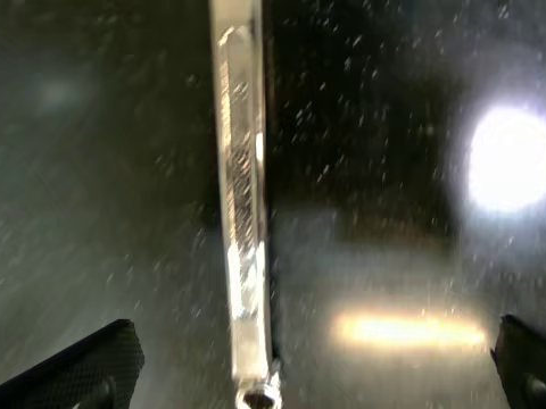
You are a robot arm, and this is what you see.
finger alignment to the silver wrench at pixel (241, 205) (m; use signs: + is right and up):
-0.022, 0.025
fingertip approach distance the silver wrench at pixel (241, 205) (m):
0.028
